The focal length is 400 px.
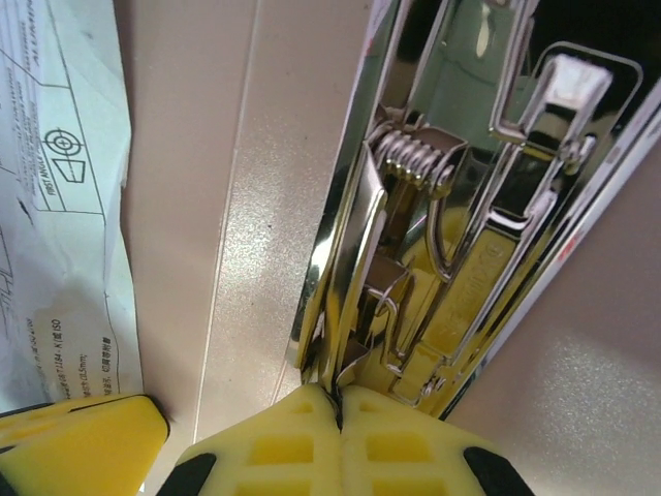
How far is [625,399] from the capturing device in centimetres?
6.8

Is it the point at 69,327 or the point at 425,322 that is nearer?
the point at 425,322

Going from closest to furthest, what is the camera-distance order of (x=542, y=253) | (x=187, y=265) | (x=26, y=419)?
1. (x=542, y=253)
2. (x=187, y=265)
3. (x=26, y=419)

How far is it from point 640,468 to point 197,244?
0.312ft

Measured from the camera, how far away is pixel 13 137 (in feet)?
0.270

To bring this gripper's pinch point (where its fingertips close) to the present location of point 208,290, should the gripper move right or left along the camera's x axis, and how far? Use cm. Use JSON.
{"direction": "left", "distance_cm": 2.9}

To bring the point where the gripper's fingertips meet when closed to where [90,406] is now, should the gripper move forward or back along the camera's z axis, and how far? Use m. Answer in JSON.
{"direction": "forward", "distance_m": 0.022}

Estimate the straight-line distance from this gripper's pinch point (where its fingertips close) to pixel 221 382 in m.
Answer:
0.032

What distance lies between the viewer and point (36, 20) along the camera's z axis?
2.69 inches

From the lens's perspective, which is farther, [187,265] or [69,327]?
[69,327]

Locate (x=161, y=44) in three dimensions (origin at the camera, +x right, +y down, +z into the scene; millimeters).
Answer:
(-28, -33, 65)

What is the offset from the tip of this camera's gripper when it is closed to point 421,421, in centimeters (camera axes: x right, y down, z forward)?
(1.4, -0.5, -2.1)

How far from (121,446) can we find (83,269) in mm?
52

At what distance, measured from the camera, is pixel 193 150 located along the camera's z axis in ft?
0.238

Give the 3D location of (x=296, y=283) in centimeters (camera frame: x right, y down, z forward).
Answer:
(-0.7, 0.7, 7.9)

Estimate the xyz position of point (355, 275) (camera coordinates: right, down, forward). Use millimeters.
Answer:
(4, 5, 71)

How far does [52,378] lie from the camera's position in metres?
0.127

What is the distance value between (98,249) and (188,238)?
0.088 ft

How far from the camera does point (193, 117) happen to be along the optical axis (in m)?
0.069

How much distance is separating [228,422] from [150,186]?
6.9 centimetres

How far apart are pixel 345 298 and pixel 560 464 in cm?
5.6

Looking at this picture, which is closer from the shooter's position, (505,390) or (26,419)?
(505,390)

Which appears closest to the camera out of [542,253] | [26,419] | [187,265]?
[542,253]

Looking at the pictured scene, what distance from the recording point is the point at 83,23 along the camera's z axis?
6.7cm

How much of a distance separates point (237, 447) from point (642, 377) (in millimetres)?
67

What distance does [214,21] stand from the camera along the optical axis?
6.0cm

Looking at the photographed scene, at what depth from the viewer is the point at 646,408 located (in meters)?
0.068
